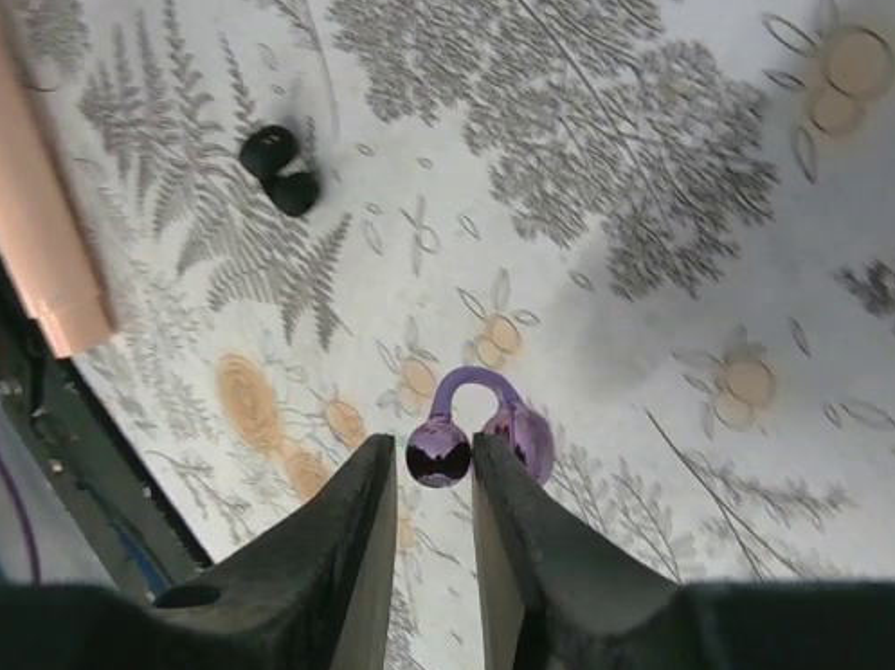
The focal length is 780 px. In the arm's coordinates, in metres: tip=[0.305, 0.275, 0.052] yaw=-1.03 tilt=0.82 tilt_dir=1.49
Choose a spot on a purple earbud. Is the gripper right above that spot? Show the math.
Purple earbud: at (438, 458)
Spot straight below the gripper: (433, 450)
Offset right in the image ≈ 0.003 m
Offset up in the image ≈ -0.001 m
Image right, in the arm's axes = (cos(yaw), sin(yaw)) = (cos(-1.03), sin(-1.03)) = (0.515, -0.857)
Image up, in the arm's axes = (-sin(yaw), cos(yaw)) = (0.857, 0.515)
Move = offset right · image right + offset up · image up = 0.003 · (0.515, -0.857) + (-0.001) · (0.857, 0.515) = (0.001, -0.003) m
New position = tip + move = (0.305, 0.275) + (0.001, -0.003) = (0.306, 0.272) m
Length of the move = √(0.001² + (-0.003)²) = 0.003 m
Lined up (within 0.02 m)? 0.003 < 0.02, so yes
